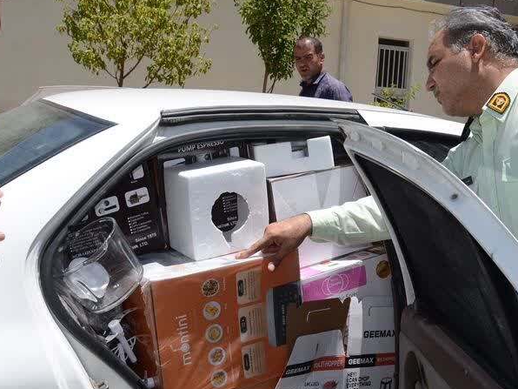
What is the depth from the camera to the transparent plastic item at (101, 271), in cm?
164.7
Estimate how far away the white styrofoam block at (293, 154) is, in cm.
209.2
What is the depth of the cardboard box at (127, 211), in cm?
186.3
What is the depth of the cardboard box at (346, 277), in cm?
202.0
